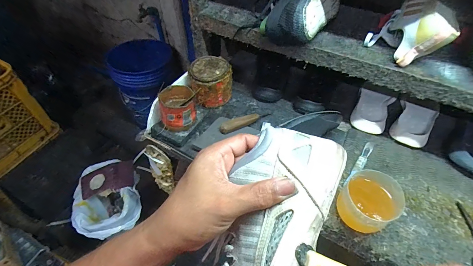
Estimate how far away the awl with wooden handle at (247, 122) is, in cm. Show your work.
Edge pixels: (220, 132), (270, 113)
Physical size ≈ 12.8 cm
Size in pixels = √((270 − 220)² + (132 − 113)²) = 53 px
Focal length ≈ 250 px
Distance = focal length × physical size ÷ size in pixels = 250 × 12.8 ÷ 53 = 60.4 cm
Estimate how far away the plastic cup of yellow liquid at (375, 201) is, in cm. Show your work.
Edge pixels: (336, 202), (405, 202)
Physical size ≈ 12.2 cm
Size in pixels = 405 − 336 = 69 px
Distance = focal length × physical size ÷ size in pixels = 250 × 12.2 ÷ 69 = 44.2 cm
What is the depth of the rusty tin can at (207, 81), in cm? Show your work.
Edge pixels: (209, 55), (209, 107)
Physical size ≈ 13.7 cm
Size in pixels = 107 − 55 = 52 px
Distance = focal length × physical size ÷ size in pixels = 250 × 13.7 ÷ 52 = 65.9 cm
